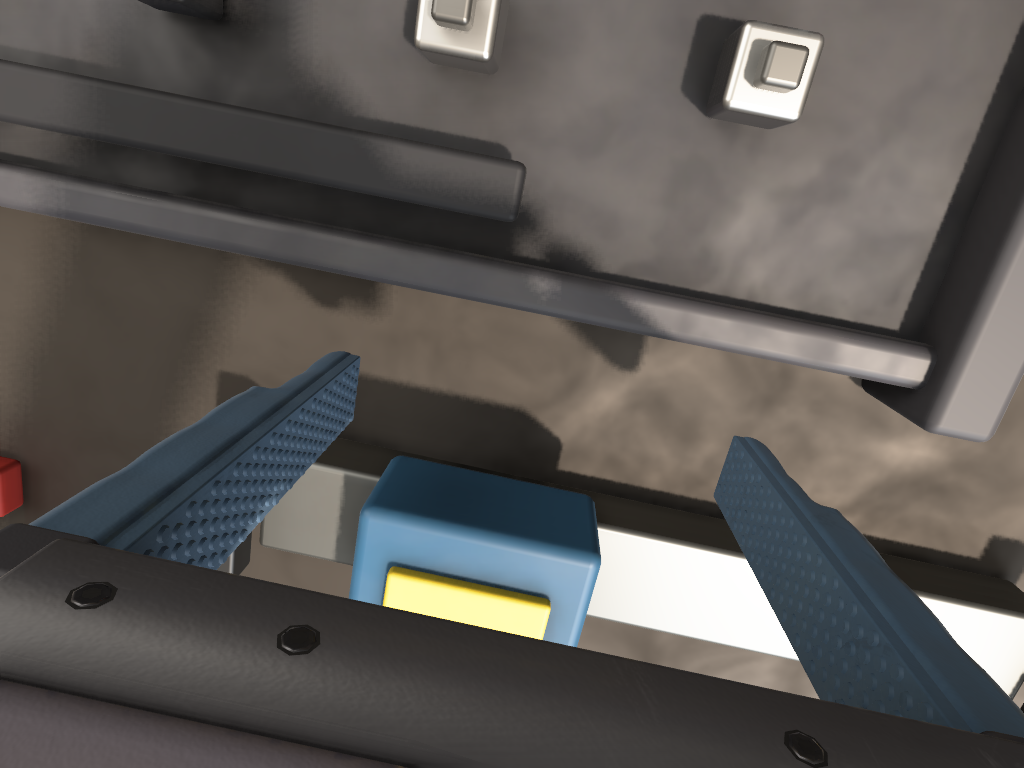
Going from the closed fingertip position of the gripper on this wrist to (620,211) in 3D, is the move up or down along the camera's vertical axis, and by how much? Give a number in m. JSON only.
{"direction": "up", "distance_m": 0.080}

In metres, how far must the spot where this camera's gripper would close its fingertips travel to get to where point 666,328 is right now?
0.061

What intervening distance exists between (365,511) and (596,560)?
8.5 centimetres

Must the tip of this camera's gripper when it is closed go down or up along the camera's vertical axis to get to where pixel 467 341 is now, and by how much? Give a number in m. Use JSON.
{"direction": "up", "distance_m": 0.034}

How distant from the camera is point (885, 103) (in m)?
0.208

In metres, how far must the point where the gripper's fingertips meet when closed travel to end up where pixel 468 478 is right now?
0.055

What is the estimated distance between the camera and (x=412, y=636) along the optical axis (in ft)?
0.235

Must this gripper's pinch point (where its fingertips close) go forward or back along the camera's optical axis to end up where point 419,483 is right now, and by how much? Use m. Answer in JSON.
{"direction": "forward", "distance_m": 0.029}

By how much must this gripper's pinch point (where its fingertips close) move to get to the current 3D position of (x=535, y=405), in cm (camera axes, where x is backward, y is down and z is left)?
(-7.6, -0.5, -0.2)

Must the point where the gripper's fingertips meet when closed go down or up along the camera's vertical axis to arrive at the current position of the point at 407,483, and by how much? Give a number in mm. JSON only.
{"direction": "down", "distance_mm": 24}

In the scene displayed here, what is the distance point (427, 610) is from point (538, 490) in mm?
66

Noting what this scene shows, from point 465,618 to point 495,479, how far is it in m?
0.058

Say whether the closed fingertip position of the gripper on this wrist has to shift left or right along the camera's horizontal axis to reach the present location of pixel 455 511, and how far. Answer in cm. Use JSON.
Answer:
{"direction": "left", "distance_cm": 3.1}

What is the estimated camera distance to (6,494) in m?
0.306

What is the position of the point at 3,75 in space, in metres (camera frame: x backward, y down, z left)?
(-0.201, -0.104, 0.171)

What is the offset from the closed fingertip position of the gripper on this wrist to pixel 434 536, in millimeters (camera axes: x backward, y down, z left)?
(-7, 40, 37)

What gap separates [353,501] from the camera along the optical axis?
26.9 cm

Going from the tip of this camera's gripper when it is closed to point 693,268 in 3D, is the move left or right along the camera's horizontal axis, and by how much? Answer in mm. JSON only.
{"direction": "right", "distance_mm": 60}

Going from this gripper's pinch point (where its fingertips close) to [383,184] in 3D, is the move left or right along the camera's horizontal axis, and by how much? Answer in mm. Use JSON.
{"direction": "left", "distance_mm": 53}

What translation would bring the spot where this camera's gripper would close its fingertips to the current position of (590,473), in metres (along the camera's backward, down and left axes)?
(-0.085, 0.029, -0.029)
